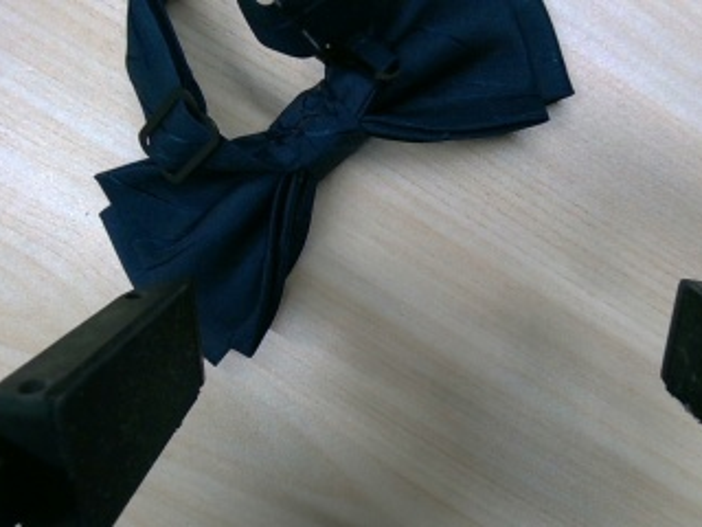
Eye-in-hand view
Relative to the camera, the point at (503, 49) sits at a depth of 11 centimeters.
Of the pair the point at (321, 159) and the point at (277, 332), the one farther out is the point at (277, 332).
In camera coordinates, the point at (106, 88) has a depth of 12 centimeters.
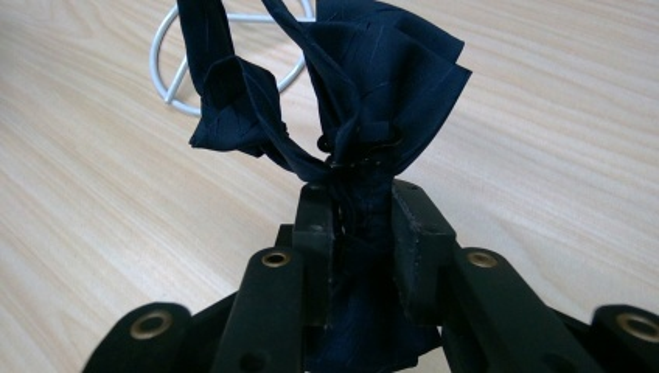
Relative to the camera, the point at (52, 41) sits at a depth of 31 centimeters.
Of the pair the point at (89, 108) and the point at (482, 145), the one farther out is the point at (89, 108).
In camera coordinates, the point at (31, 205) has a depth of 25 centimeters.
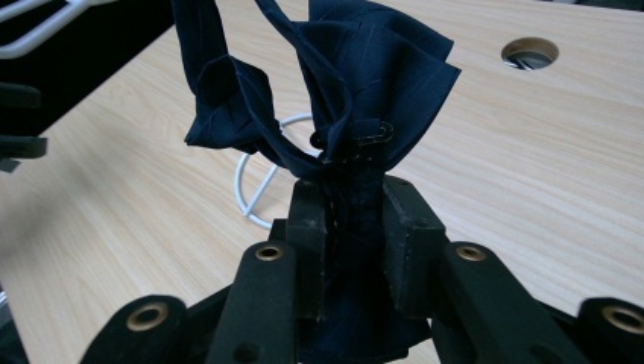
Relative to the camera, the point at (565, 210) sits at a depth of 24 centimeters.
Of the pair the point at (424, 56) and the point at (50, 263), the one farther out is the point at (50, 263).
In camera coordinates, the point at (151, 216) has a depth of 35 centimeters.
